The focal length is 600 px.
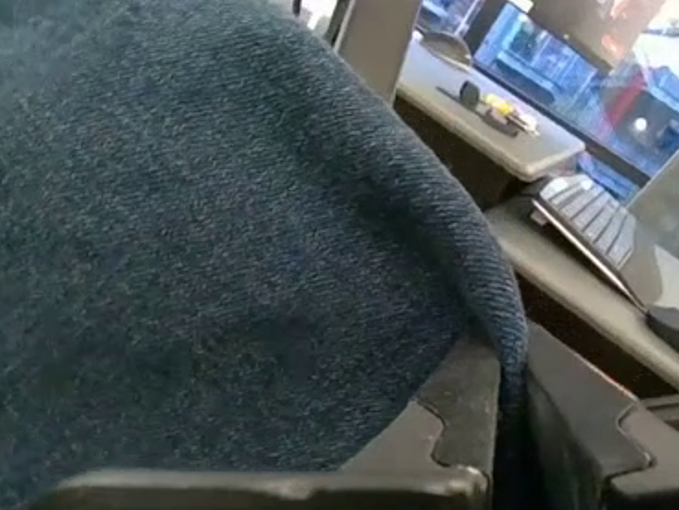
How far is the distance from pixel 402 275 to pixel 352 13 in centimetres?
21.2

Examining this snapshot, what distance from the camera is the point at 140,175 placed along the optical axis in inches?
5.03

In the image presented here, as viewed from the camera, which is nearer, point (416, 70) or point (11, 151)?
point (11, 151)

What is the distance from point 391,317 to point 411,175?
2.8 cm

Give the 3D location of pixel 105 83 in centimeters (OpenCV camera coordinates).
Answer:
(-4.8, -3.6, 13.1)

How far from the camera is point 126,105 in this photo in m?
0.130

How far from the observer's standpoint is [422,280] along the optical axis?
4.48 inches

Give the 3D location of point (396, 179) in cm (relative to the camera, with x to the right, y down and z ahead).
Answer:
(1.1, -1.4, 10.9)

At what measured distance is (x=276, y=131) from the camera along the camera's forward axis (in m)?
0.121

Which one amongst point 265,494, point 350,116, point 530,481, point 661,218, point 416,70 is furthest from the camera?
point 661,218

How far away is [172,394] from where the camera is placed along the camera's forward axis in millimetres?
127

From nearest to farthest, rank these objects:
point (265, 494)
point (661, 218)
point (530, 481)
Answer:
point (265, 494) → point (530, 481) → point (661, 218)

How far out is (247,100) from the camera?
0.404 ft

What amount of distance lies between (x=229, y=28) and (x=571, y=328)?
1.718 ft

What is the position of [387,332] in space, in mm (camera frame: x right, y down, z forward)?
(10, 15, 117)

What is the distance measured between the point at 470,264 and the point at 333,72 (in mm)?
47

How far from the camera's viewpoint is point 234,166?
4.86 inches

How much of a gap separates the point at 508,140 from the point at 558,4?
9.69 inches

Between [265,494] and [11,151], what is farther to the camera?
[11,151]

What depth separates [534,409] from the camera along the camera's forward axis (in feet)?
0.257

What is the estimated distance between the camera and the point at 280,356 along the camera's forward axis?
0.122 metres

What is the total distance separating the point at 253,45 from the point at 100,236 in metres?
0.050

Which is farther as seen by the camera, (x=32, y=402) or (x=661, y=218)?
(x=661, y=218)
